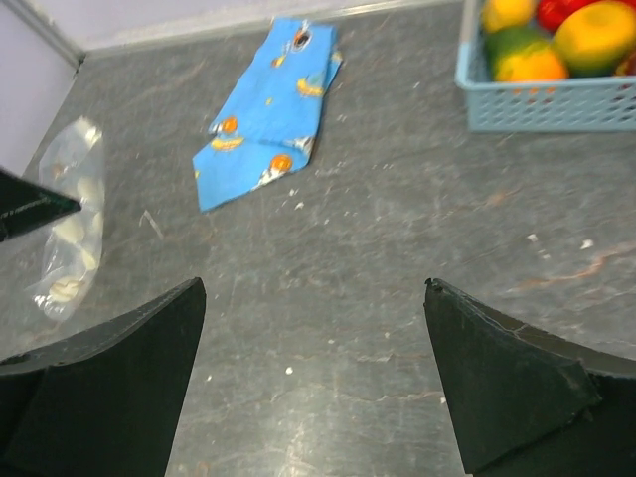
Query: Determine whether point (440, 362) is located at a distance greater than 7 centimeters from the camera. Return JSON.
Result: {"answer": true}
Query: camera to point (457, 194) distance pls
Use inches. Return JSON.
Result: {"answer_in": 17.2}
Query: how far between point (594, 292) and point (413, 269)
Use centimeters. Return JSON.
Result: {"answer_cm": 16.6}
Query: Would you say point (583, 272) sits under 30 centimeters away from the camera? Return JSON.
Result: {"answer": false}
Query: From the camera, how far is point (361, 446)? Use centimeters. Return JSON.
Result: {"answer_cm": 36.3}
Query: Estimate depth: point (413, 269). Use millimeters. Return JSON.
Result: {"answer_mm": 418}
